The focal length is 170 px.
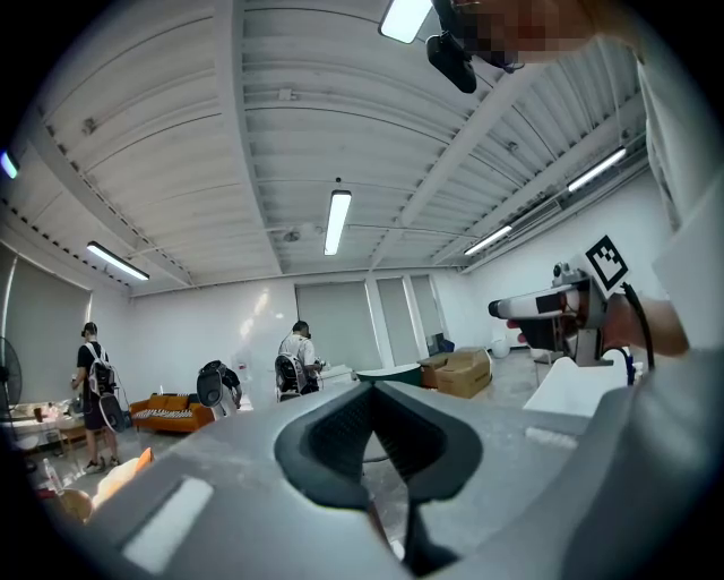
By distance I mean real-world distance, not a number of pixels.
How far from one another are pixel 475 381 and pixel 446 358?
0.708m

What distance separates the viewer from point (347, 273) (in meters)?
3.546

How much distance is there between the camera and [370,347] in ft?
10.989

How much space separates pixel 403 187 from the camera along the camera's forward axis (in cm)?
177.7

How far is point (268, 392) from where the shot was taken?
2469 mm

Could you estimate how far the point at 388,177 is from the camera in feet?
5.274

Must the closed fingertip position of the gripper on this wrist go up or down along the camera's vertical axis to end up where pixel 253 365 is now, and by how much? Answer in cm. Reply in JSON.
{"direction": "down", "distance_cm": 122.5}

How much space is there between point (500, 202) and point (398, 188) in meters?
1.831

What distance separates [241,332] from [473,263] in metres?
5.608

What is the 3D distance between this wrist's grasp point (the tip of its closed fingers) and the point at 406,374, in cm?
294.9

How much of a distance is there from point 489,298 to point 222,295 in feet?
19.607

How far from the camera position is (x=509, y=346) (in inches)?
127.89

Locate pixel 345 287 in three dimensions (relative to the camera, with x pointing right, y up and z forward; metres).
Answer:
(-0.414, 0.096, 3.542)

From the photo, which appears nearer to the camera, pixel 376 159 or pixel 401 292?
pixel 376 159

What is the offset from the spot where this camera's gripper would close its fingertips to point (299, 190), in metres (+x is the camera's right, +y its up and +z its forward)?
(-0.693, 1.099, 1.444)

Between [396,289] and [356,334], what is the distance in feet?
4.464

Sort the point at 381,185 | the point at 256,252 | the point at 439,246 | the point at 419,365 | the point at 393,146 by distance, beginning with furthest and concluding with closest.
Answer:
the point at 439,246 → the point at 419,365 → the point at 256,252 → the point at 381,185 → the point at 393,146

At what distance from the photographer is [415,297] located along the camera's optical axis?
3901mm

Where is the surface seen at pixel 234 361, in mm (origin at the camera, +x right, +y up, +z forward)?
(-2267, -1219, 2420)

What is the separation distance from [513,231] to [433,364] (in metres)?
3.164

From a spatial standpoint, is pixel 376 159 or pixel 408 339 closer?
pixel 376 159

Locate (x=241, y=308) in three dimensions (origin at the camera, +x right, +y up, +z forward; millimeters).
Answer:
(-2266, -310, 2722)

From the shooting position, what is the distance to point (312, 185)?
1529mm

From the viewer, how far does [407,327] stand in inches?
143.90

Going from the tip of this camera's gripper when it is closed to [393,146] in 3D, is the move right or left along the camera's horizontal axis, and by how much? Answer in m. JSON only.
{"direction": "right", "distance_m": 0.241}

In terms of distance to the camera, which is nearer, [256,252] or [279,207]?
[279,207]

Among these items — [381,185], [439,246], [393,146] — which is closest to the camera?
[393,146]
